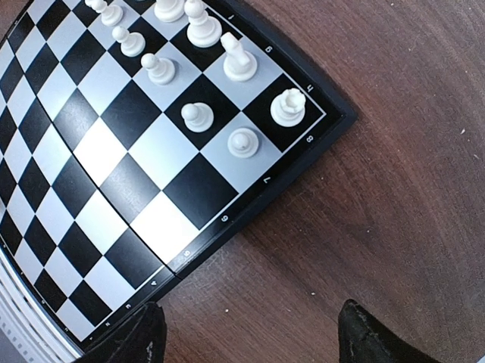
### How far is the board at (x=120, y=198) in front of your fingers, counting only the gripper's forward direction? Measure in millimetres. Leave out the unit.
64

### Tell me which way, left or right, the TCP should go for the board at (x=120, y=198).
left

